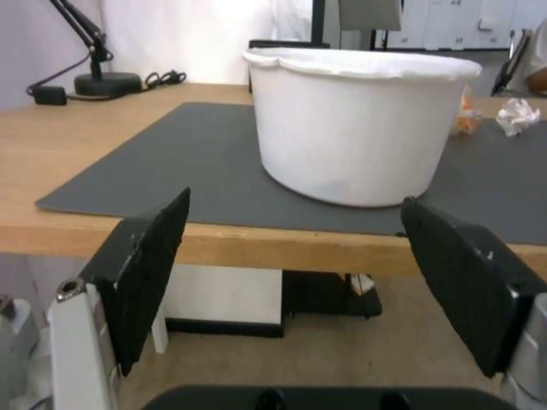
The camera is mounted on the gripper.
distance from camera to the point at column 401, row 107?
211 millimeters or so.
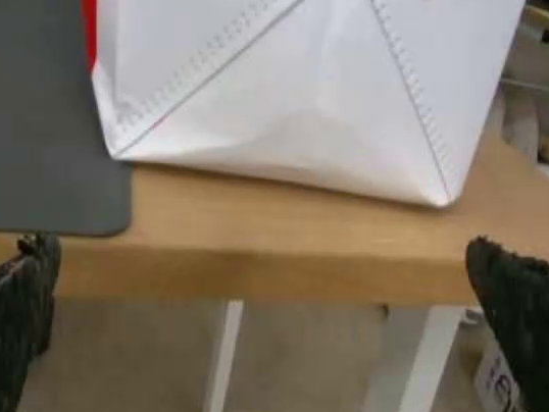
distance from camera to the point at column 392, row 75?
259 millimeters or so.
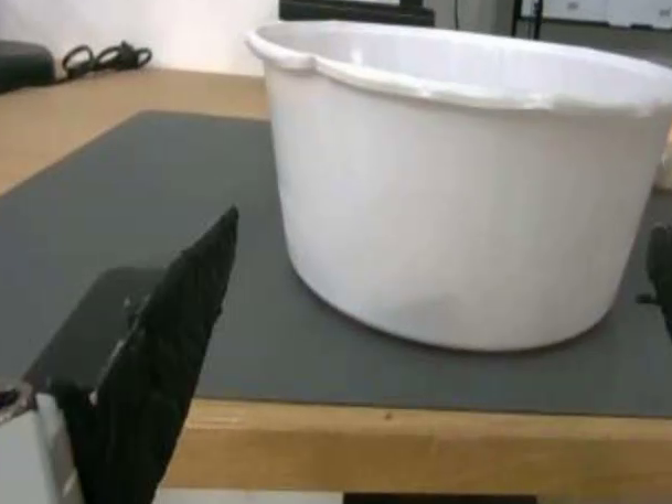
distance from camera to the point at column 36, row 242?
323 millimeters or so.
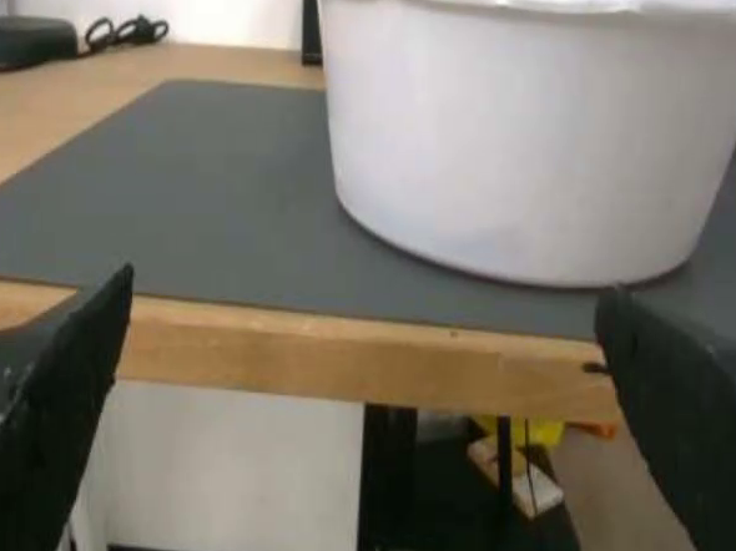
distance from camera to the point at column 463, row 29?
232 millimeters or so.
